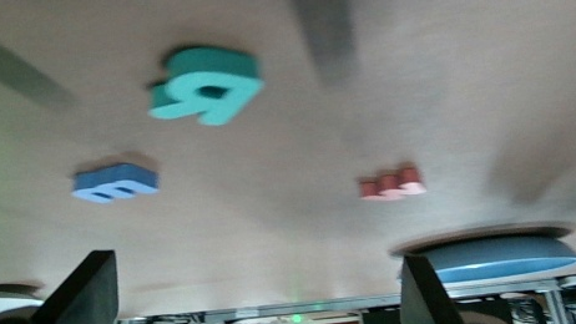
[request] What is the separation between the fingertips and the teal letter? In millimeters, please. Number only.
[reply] 72
